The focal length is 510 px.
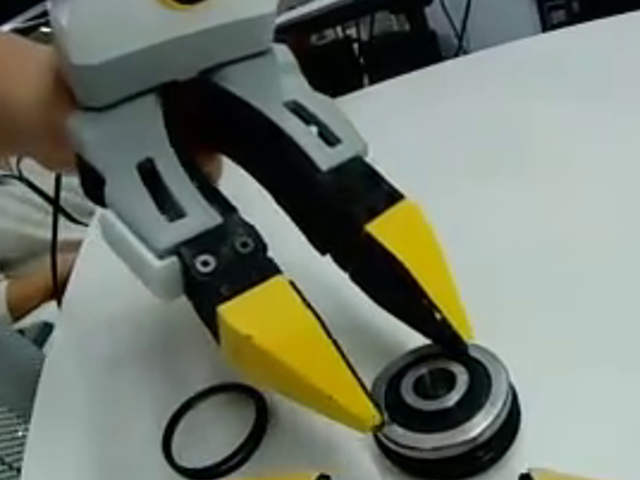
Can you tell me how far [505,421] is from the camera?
4.88 inches

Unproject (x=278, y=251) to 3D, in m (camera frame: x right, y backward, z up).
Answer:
(-0.024, -0.288, -0.007)

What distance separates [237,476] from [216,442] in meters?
0.02

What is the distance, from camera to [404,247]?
14.8 centimetres

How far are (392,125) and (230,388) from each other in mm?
299

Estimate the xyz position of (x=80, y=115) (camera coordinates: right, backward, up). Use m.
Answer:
(-0.081, -0.152, 0.040)

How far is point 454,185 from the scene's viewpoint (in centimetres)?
28.9

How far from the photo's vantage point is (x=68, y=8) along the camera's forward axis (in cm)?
12.9

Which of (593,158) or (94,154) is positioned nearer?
(94,154)

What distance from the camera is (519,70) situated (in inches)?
18.58

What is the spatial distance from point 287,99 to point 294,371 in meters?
0.10

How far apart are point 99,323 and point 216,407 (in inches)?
5.35

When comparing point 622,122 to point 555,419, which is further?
point 622,122

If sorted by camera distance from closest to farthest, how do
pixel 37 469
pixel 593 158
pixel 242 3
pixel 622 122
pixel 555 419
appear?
pixel 555 419, pixel 242 3, pixel 37 469, pixel 593 158, pixel 622 122

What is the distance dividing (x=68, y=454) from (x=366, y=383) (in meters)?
0.14

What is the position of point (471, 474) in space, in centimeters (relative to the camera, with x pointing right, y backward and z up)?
(4.0, -12.5, -6.5)

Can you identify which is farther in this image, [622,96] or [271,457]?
[622,96]

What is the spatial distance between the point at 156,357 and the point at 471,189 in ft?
0.63

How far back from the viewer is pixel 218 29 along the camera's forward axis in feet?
0.50

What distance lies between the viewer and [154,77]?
15.3 centimetres

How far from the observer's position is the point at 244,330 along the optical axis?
125 mm

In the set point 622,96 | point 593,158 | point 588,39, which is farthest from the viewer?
point 588,39

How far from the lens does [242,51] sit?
17.1 centimetres
